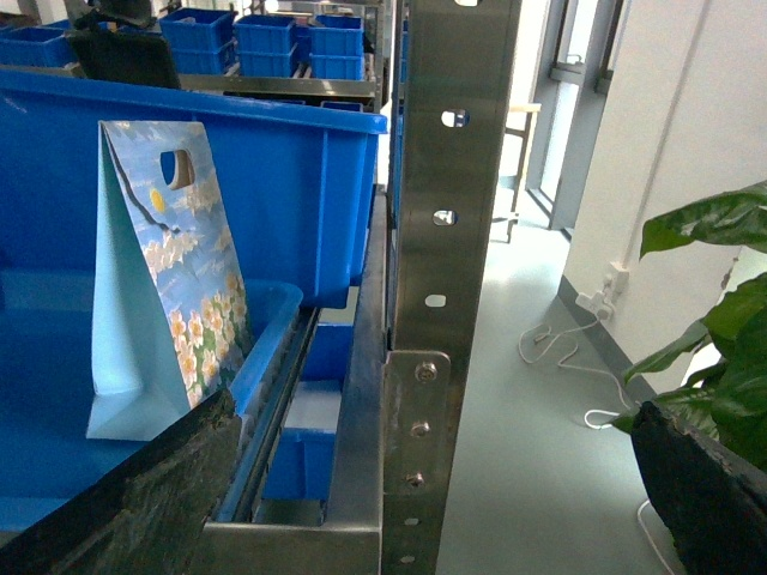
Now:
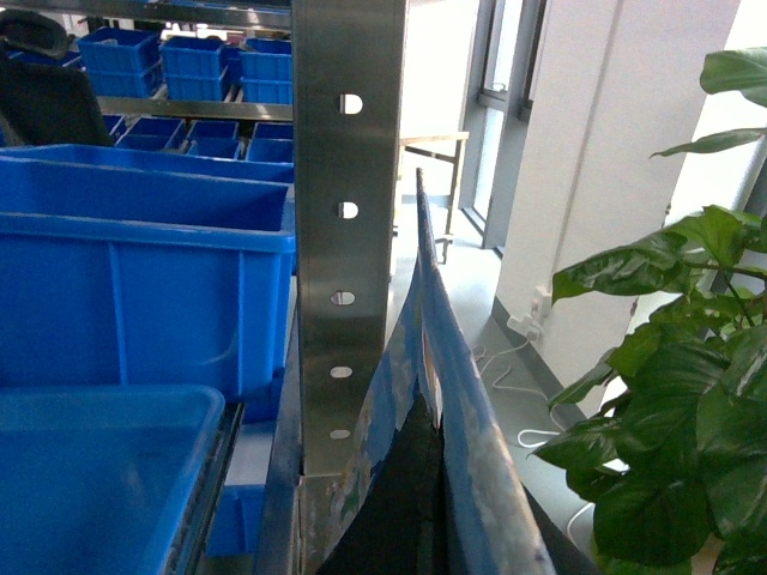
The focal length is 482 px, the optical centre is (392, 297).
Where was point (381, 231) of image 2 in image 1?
moved
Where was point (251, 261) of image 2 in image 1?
[335, 145]
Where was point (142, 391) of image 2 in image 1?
hidden
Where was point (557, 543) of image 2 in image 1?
on the gripper
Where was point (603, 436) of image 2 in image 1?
[690, 407]
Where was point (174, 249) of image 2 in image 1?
[257, 126]
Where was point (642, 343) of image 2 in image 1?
[746, 302]
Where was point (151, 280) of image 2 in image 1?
[232, 161]
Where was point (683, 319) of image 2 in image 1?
out of view
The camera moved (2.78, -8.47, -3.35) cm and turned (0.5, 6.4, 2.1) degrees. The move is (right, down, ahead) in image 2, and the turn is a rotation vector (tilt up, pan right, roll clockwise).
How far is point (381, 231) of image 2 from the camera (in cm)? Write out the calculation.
Match in image 1: it moved, so can't triangulate
Estimated depth ≈ 23.8 cm
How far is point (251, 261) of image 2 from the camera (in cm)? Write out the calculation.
Match in image 1: (335, 145)
Lens distortion: small
Corrected for the turn = (335, 145) rotated by (-0.5, -6.4, -2.1) degrees = (274, 150)
Disparity in y = 150 - 261 = -111 px
Pixels from centre = 150 - 297 = -147 px
Depth = (focal length * move down - pixels from centre * move ahead) / disparity = (482 * (-8.47) - (-147) * (-3.35)) / (-111) = (-4082.54 - 492.45) / (-111) = -4574.99 / (-111) = 41.2 cm
